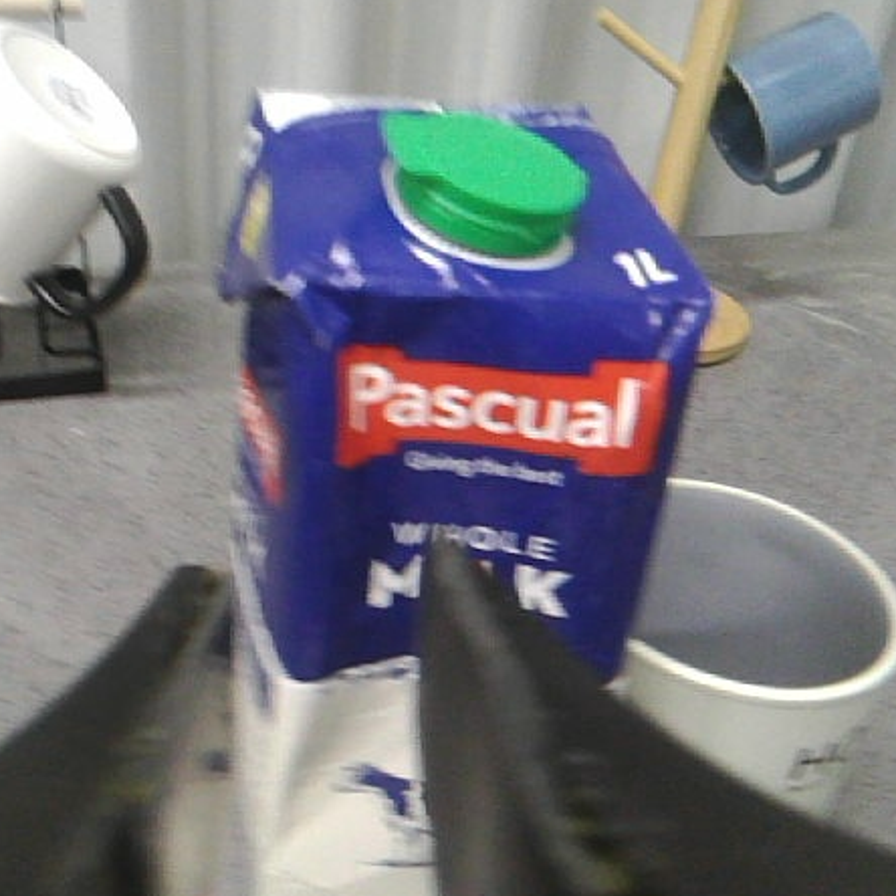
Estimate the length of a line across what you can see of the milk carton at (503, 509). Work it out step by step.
Real span ≈ 8.9 cm
Edges: (233, 509), (656, 509)
Apparent span = 656 - 233 = 423 px
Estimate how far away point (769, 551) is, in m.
0.268
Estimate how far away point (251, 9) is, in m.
0.598
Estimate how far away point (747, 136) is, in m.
0.554
